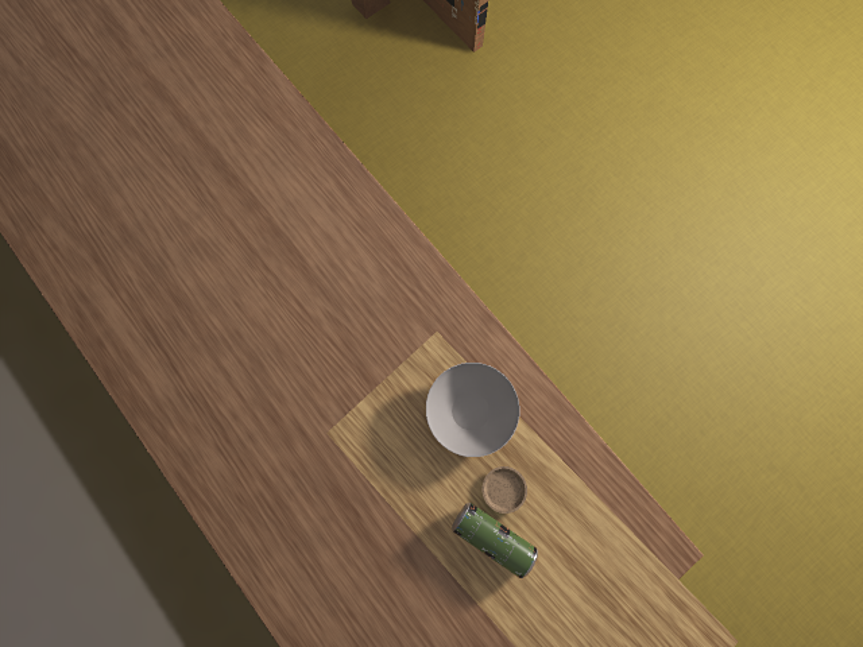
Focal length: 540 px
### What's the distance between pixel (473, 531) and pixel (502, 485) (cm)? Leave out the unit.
9.8

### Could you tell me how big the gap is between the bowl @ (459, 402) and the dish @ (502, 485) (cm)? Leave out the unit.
3.7

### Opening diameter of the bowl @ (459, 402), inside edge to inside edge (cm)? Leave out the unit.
15.3

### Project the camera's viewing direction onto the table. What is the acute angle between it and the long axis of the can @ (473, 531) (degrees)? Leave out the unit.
57

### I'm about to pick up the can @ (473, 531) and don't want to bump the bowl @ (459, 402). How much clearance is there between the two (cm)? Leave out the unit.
7.4

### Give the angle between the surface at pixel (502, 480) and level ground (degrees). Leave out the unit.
1

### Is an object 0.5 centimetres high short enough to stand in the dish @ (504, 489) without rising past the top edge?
Yes

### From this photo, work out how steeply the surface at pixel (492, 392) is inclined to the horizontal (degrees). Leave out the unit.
34

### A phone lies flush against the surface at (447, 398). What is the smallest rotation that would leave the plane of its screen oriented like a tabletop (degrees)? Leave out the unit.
33

